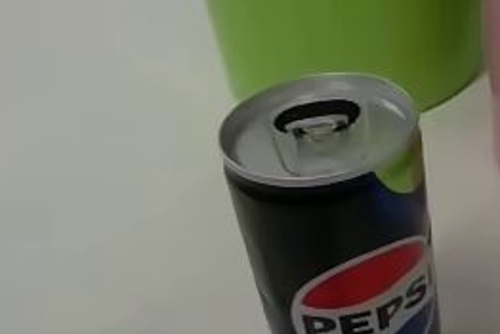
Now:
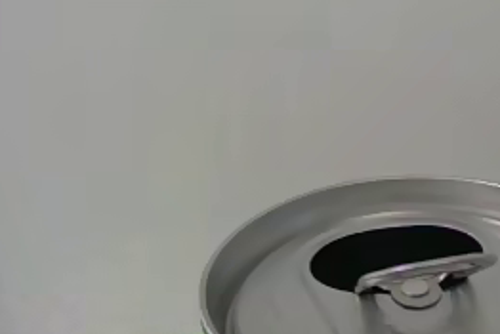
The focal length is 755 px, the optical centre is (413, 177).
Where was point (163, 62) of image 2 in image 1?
out of view
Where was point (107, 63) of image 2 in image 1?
out of view
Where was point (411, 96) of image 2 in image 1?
out of view
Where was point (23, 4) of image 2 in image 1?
out of view
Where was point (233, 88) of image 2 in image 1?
out of view
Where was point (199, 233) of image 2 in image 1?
out of view
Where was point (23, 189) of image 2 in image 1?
out of view
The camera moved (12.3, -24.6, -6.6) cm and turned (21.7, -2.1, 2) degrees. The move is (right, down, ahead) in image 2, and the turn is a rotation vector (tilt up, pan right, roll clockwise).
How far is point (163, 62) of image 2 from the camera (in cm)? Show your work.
Same point in image 1: out of view, so can't triangulate
Estimated depth ≈ 53.3 cm
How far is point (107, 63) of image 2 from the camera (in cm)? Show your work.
Same point in image 1: out of view, so can't triangulate
Estimated depth ≈ 57.1 cm
